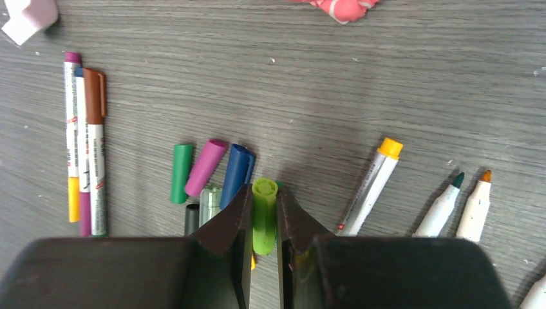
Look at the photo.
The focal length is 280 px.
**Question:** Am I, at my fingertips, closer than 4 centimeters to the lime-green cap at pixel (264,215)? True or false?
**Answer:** True

